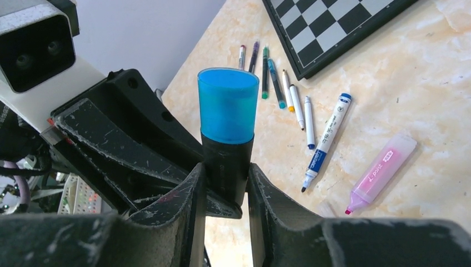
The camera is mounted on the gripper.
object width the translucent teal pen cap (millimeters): 27
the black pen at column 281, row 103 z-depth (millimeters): 392
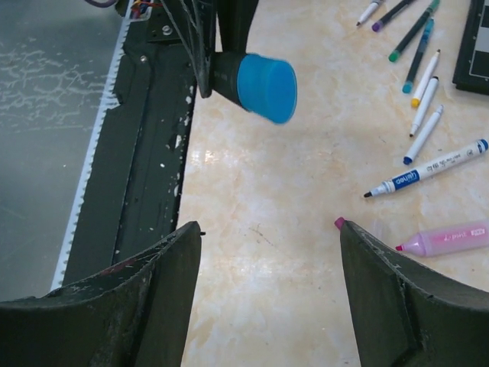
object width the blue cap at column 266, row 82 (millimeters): 23
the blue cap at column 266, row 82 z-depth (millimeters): 130
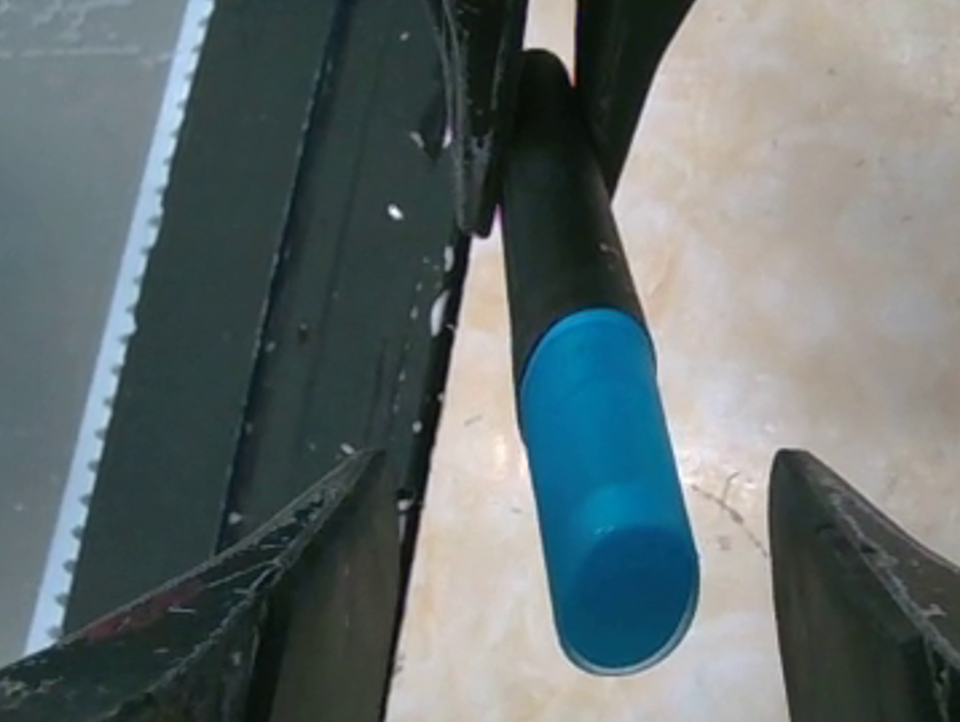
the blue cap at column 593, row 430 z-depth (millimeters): 122
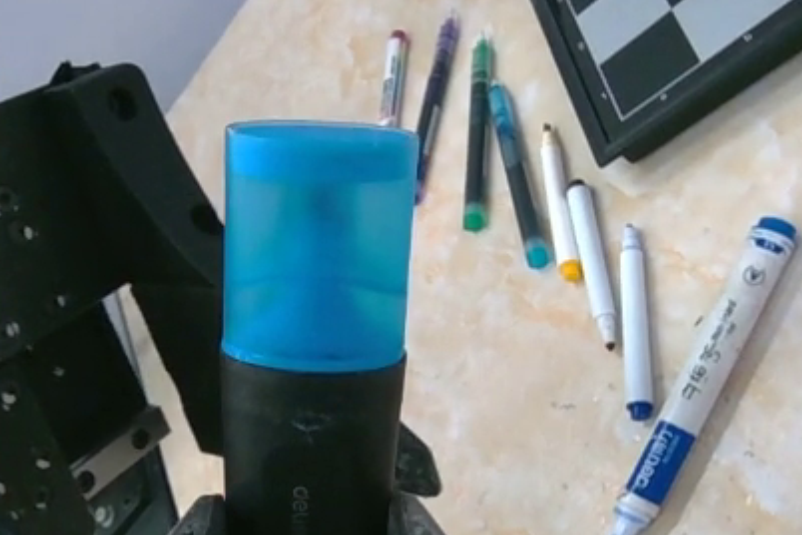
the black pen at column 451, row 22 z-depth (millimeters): 490
